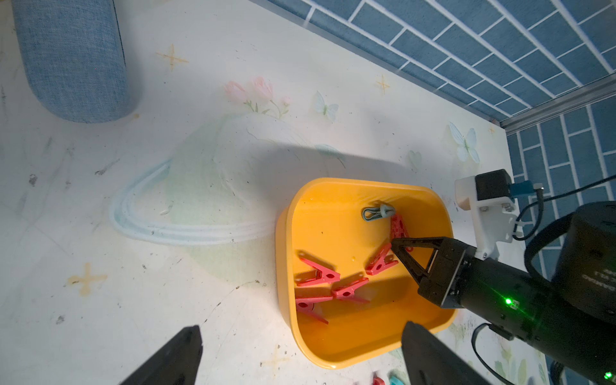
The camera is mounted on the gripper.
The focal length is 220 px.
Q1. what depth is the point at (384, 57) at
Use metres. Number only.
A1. 0.415

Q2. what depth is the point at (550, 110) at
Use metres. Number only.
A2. 0.543

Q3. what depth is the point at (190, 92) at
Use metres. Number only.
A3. 0.233

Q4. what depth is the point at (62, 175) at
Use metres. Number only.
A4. 0.177

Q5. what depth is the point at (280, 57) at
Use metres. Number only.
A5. 0.294

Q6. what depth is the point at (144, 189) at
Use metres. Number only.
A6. 0.201

